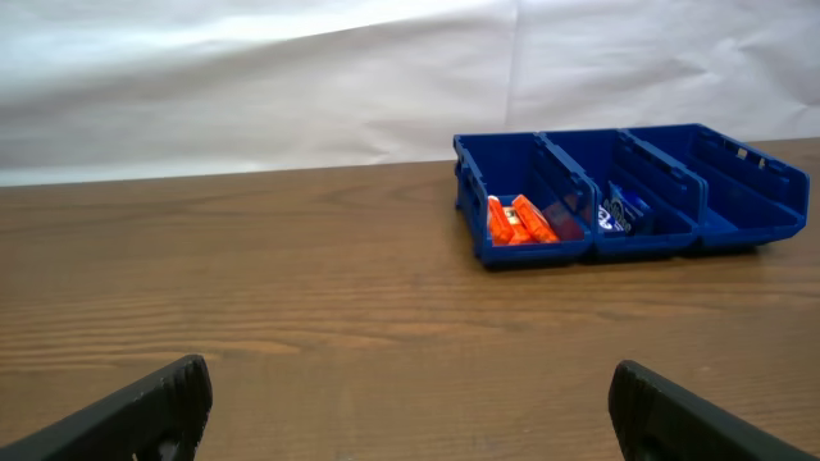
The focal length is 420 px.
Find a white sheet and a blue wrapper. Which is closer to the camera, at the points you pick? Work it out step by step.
White sheet: at (169, 87), depth ~ 53.4 cm
Blue wrapper: at (631, 211), depth ~ 41.1 cm
Comparison: 41.1 < 53.4
Closer to the camera: blue wrapper
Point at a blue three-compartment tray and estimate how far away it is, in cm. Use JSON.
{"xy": [724, 194], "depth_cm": 44.3}
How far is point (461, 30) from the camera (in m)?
0.524
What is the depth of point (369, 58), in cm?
53.4
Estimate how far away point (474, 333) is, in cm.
32.9
